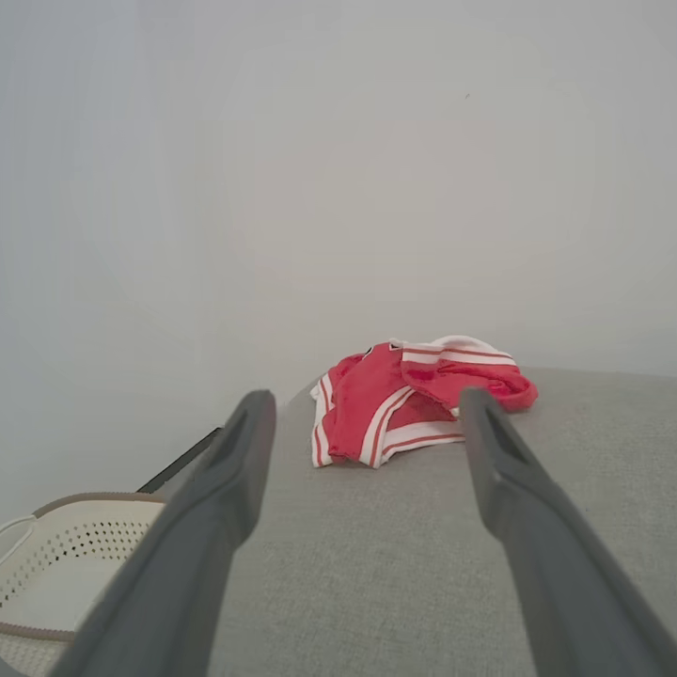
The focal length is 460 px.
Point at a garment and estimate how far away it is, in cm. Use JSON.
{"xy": [385, 396], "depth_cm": 42.0}
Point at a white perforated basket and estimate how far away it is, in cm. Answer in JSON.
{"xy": [47, 560], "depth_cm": 68.6}
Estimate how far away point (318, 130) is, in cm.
77.6
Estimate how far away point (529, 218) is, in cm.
71.7
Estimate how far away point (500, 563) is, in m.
0.29
